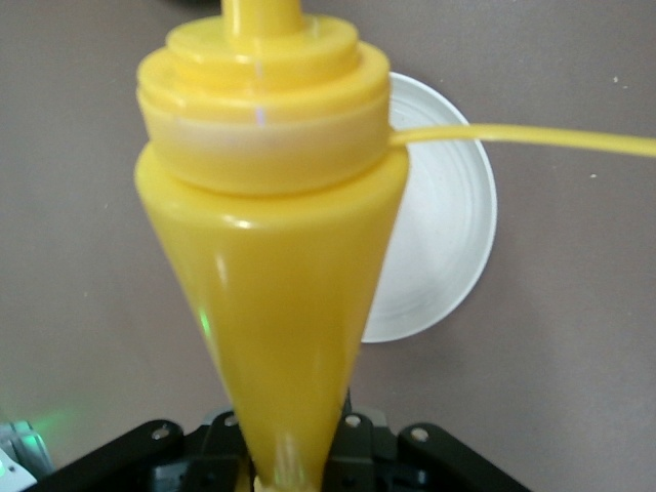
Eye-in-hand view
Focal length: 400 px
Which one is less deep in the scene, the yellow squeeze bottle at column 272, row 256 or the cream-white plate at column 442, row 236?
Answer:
yellow squeeze bottle
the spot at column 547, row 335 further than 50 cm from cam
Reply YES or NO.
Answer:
NO
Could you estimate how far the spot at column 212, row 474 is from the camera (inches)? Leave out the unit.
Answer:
3.5
